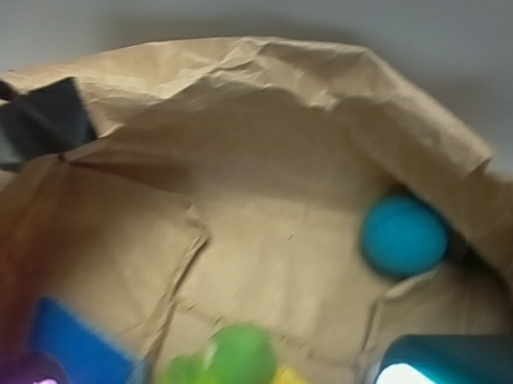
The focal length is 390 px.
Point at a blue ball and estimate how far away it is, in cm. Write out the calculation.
Location: (405, 236)
Endpoints: (361, 236), (447, 236)
Size in pixels = 447 - 361 = 86 px
True size ≈ 3.9 cm
Depth = focal length × true size / size in pixels = 390 × 3.9 / 86 = 17.7 cm
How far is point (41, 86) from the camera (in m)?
0.127
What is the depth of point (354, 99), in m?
0.142
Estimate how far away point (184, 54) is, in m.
0.138
